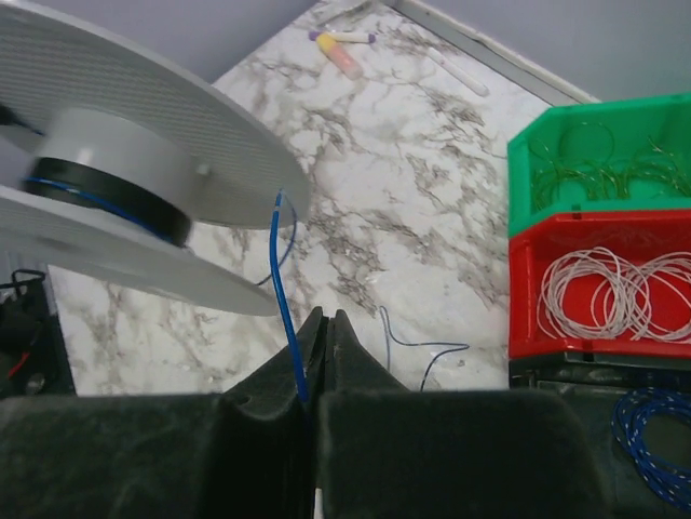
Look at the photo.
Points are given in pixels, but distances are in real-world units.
The distance of pixel (452, 135) from pixel (528, 119) is about 91 mm.
From the camera's viewpoint, the closer of pixel (452, 135) and pixel (158, 138) is pixel (158, 138).
The distance separating pixel (621, 102) and pixel (158, 138) is roughly 410 mm.
The depth of pixel (528, 119) is 514 mm.
Pixel (51, 177) has a depth from the camera of 184 mm.
Of pixel (621, 102) and pixel (151, 110), the one in front from the camera's view is pixel (151, 110).
